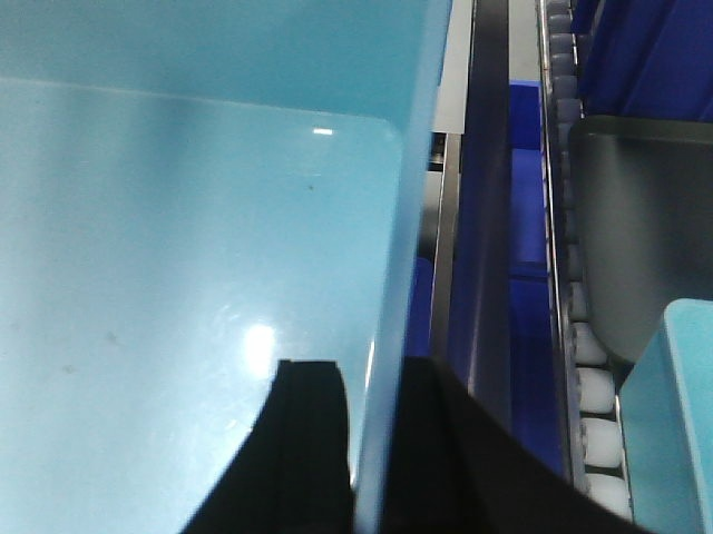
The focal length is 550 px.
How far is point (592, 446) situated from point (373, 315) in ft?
0.78

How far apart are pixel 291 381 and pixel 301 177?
0.11 m

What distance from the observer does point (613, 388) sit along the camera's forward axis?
374 millimetres

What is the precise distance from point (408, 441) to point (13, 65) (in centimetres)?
21.4

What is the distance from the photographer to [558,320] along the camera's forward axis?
16.50 inches

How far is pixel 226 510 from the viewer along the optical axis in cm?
7.2

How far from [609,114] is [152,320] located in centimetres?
47.6

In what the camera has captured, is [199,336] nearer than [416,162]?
No

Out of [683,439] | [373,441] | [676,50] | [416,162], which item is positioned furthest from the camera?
[676,50]

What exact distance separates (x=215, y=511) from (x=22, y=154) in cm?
18.7

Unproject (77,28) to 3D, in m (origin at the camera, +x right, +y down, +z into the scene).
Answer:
(-0.105, -0.083, 0.209)

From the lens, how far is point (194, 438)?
0.19m

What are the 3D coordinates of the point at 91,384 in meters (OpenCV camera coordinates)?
(-0.091, 0.047, 0.192)

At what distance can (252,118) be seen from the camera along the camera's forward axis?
21.5cm

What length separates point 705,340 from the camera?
31.0 cm

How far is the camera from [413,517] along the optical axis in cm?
7.6

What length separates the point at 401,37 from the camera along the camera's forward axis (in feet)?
0.71

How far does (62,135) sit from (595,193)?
40.7 centimetres

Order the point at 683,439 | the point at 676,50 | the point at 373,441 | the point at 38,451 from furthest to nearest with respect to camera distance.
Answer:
the point at 676,50
the point at 683,439
the point at 38,451
the point at 373,441

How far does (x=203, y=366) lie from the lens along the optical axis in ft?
0.63

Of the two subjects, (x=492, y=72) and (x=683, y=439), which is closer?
(x=683, y=439)

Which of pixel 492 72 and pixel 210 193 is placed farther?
pixel 492 72

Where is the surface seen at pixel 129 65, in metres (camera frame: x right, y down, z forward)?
(-0.087, -0.071, 0.214)
